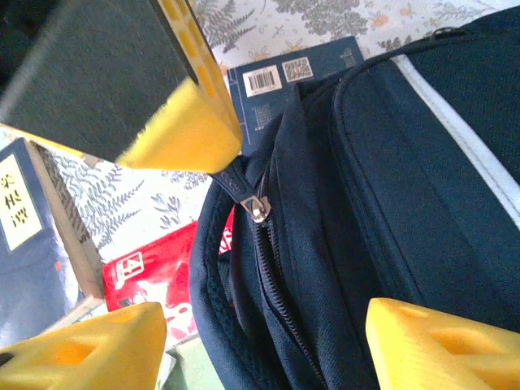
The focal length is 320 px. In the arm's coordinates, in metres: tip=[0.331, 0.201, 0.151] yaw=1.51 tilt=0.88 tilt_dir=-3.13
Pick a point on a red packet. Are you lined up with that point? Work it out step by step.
Red packet: at (150, 274)
Going straight down, the gripper lands at: (275, 324)
Error right in the image ≈ -0.097 m
Error up in the image ≈ 0.042 m
Image right, in the arm's axes = (cos(yaw), sin(yaw)) = (cos(1.51), sin(1.51)) = (0.061, 0.998)
Image up, in the arm's axes = (-sin(yaw), cos(yaw)) = (-0.998, 0.061)
Move = error right × image right + error up × image up = -0.097 × (0.061, 0.998) + 0.042 × (-0.998, 0.061) = (-0.048, -0.094) m
Goal = tip + move = (0.331, 0.201) + (-0.048, -0.094) = (0.283, 0.107) m
Length of the move = √((-0.048)² + (-0.094)²) = 0.106 m
Lined up (within 0.02 m)? 0.106 ≥ 0.02, so no
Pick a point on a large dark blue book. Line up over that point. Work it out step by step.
Large dark blue book: at (47, 278)
Going straight down, the gripper lands at: (275, 324)
Error right in the image ≈ -0.177 m
Error up in the image ≈ 0.040 m
Image right, in the arm's axes = (cos(yaw), sin(yaw)) = (cos(1.51), sin(1.51)) = (0.061, 0.998)
Image up, in the arm's axes = (-sin(yaw), cos(yaw)) = (-0.998, 0.061)
Move = error right × image right + error up × image up = -0.177 × (0.061, 0.998) + 0.040 × (-0.998, 0.061) = (-0.051, -0.174) m
Goal = tip + move = (0.331, 0.201) + (-0.051, -0.174) = (0.280, 0.027) m
Length of the move = √((-0.051)² + (-0.174)²) = 0.181 m
Lined up to begin with (within 0.02 m)? 0.181 ≥ 0.02, so no
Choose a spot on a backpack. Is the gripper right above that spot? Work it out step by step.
Backpack: at (378, 190)
Going straight down, the gripper lands at: (275, 324)
Error right in the image ≈ 0.054 m
Error up in the image ≈ 0.062 m
Image right, in the arm's axes = (cos(yaw), sin(yaw)) = (cos(1.51), sin(1.51)) = (0.061, 0.998)
Image up, in the arm's axes = (-sin(yaw), cos(yaw)) = (-0.998, 0.061)
Move = error right × image right + error up × image up = 0.054 × (0.061, 0.998) + 0.062 × (-0.998, 0.061) = (-0.059, 0.058) m
Goal = tip + move = (0.331, 0.201) + (-0.059, 0.058) = (0.272, 0.259) m
Length of the move = √((-0.059)² + 0.058²) = 0.083 m
Lined up (within 0.02 m)? 0.083 ≥ 0.02, so no
